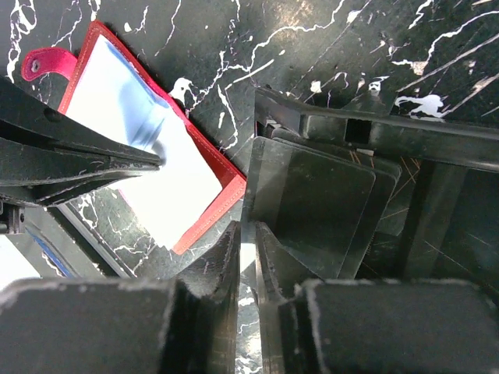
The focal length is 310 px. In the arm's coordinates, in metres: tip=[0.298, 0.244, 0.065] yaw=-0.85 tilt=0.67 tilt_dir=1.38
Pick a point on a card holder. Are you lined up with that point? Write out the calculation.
Card holder: at (70, 64)
Spot straight below the gripper: (248, 230)
Gap right in the image ≈ -0.180 m
Gap up in the image ≈ 0.081 m
Image right, in the arm's axes = (cos(yaw), sin(yaw)) = (cos(-0.85), sin(-0.85)) = (0.660, -0.751)
Image up, in the arm's axes = (-sin(yaw), cos(yaw)) = (0.751, 0.660)
Move = gap right * image right + gap up * image up = -0.180 * (0.660, -0.751) + 0.081 * (0.751, 0.660) = (-0.058, 0.189) m
New position = tip + move = (0.298, 0.244) + (-0.058, 0.189) = (0.240, 0.433) m
Distance to move = sqrt((-0.058)^2 + 0.189^2) = 0.198 m
Lined up (within 0.02 m)? 0.198 >= 0.02, so no
